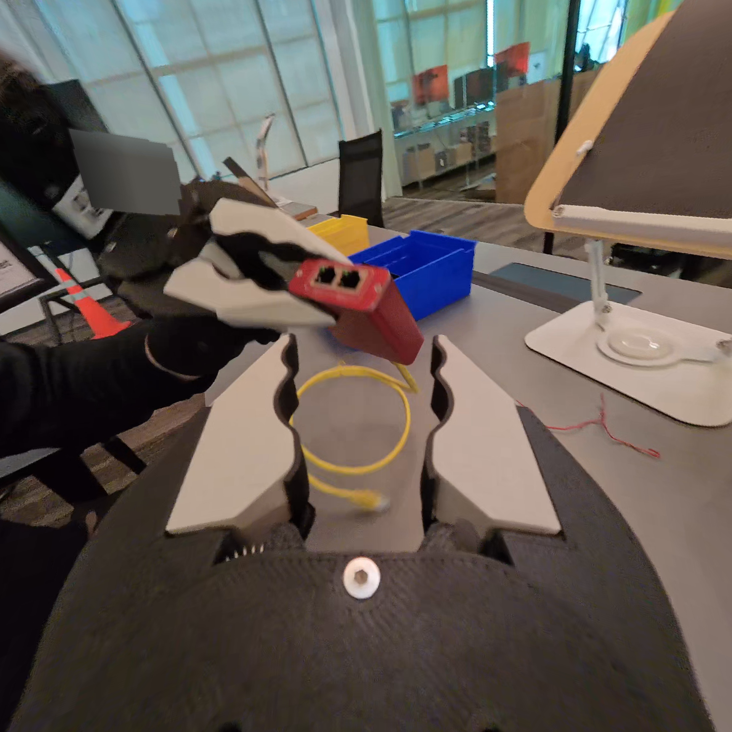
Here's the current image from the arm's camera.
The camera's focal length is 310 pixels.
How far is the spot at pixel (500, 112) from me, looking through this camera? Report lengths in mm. 2932 millimetres
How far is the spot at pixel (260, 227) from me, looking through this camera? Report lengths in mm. 179 millimetres
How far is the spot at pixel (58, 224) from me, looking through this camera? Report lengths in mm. 171 millimetres
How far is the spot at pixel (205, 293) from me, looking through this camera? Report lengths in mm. 171 millimetres
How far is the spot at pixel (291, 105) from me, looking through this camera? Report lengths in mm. 4337 millimetres
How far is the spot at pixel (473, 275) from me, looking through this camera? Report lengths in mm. 680 millimetres
